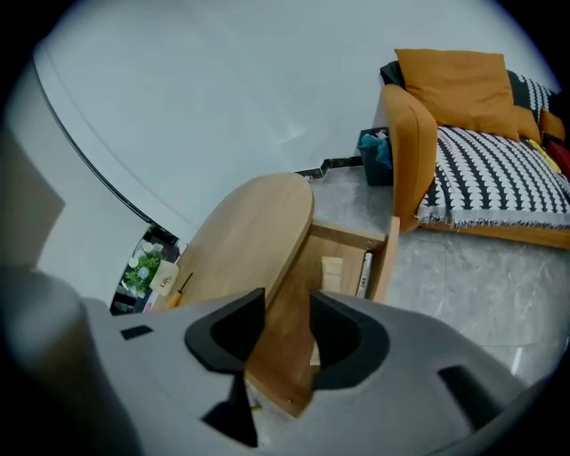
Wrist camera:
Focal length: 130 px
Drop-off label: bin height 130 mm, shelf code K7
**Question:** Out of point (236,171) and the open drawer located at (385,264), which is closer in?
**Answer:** open drawer located at (385,264)

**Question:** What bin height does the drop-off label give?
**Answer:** 130 mm

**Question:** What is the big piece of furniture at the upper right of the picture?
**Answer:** It is an orange-tan sofa.

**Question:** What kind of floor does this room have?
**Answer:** Grey, shiny, marble-look flooring

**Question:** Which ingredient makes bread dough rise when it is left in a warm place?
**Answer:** Yeast

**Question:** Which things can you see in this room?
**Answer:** A sofa, cushions, a patterned throw, a wooden table with an open compartment, and a bin

